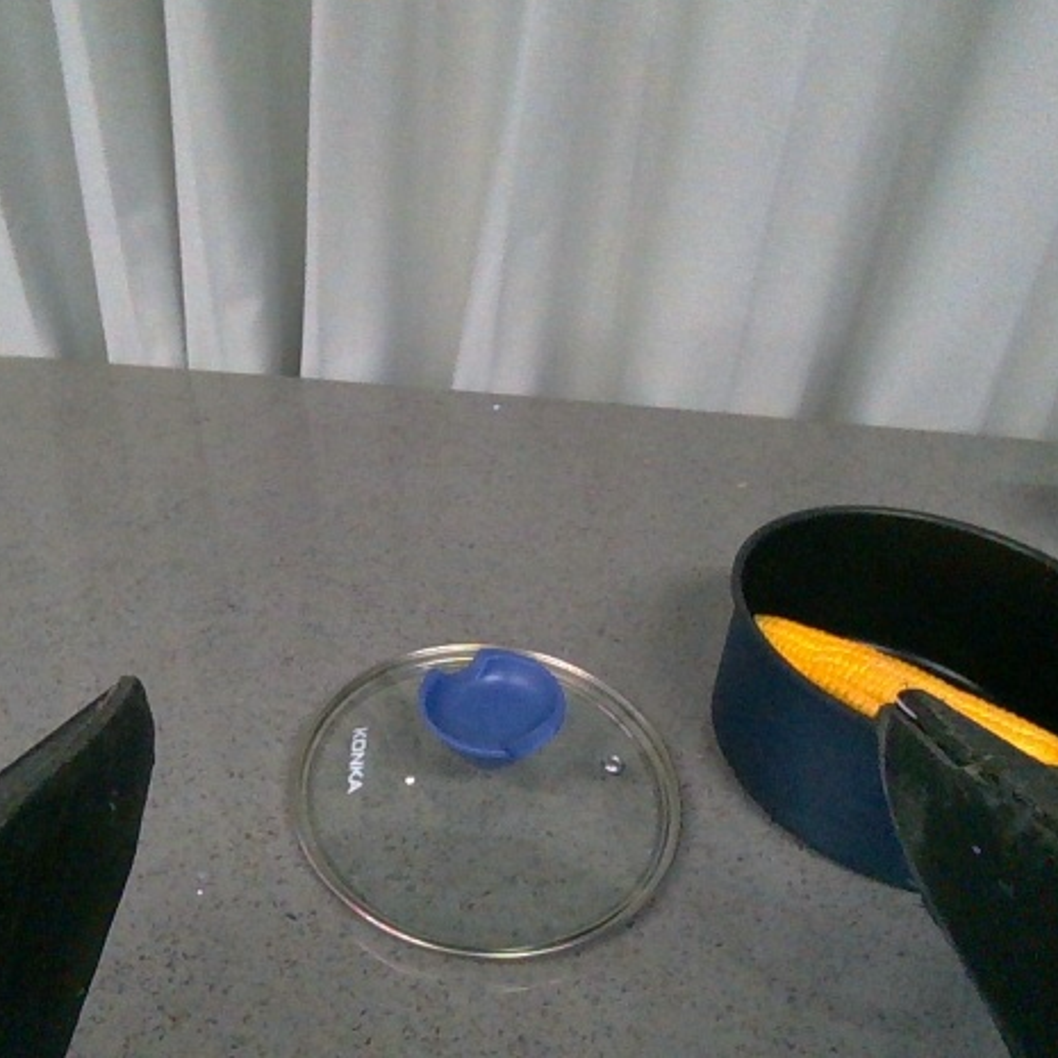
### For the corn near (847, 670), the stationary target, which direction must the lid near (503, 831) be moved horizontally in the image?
Right.

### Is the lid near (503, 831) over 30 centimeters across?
Nope.

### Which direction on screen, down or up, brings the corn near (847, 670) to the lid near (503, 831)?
Down.

